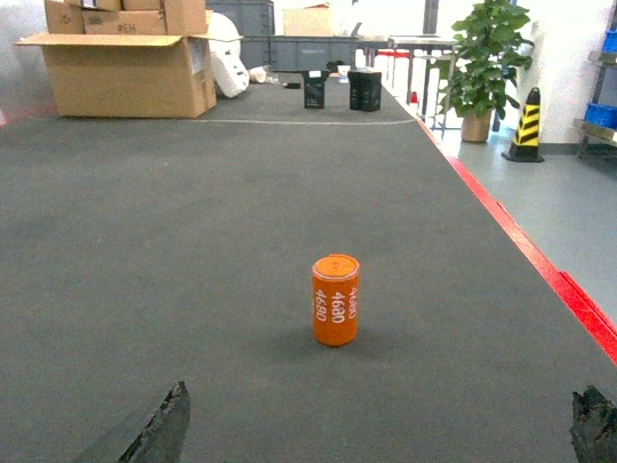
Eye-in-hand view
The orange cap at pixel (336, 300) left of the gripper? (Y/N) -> Y
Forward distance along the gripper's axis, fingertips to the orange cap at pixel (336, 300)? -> 0.28 m
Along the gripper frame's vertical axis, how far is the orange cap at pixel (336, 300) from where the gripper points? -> down 0.17 m
